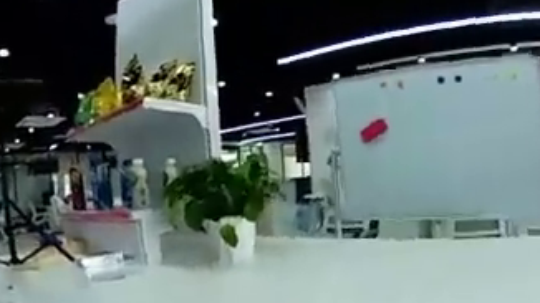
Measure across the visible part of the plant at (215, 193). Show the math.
Physical size ≈ 33.9 cm
Endpoints: (168, 203), (277, 181)
Apparent size = √((277 - 168)² + (203 - 181)²) = 111 px
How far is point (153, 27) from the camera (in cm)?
149.6
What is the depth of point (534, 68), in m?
0.898
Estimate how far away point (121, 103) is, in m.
1.185
